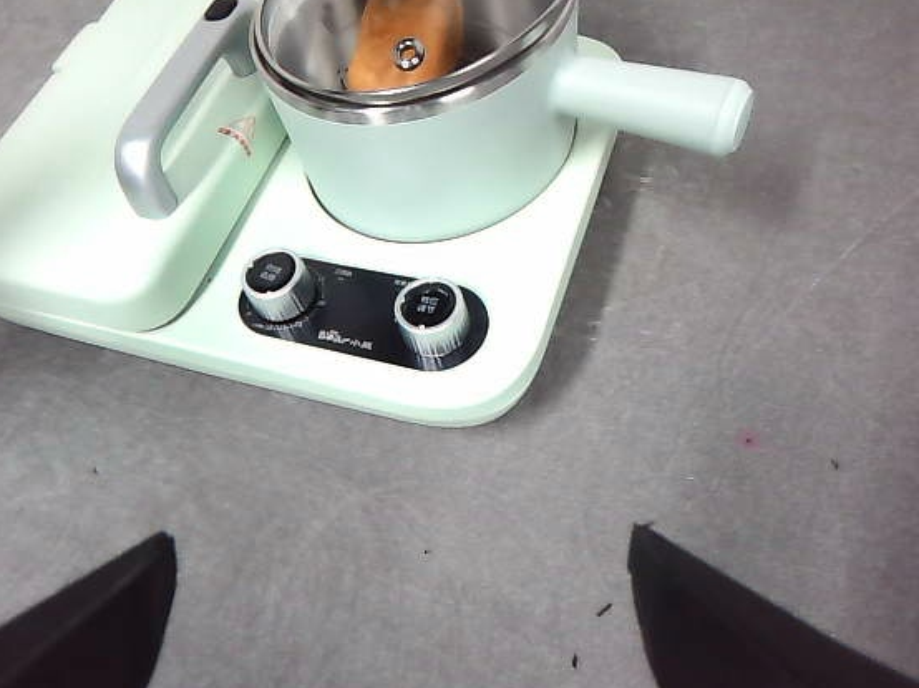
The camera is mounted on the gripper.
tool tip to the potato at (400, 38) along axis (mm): 280
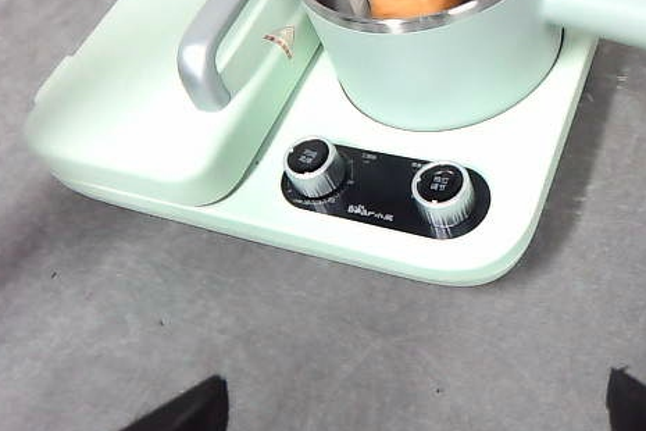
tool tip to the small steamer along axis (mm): 246
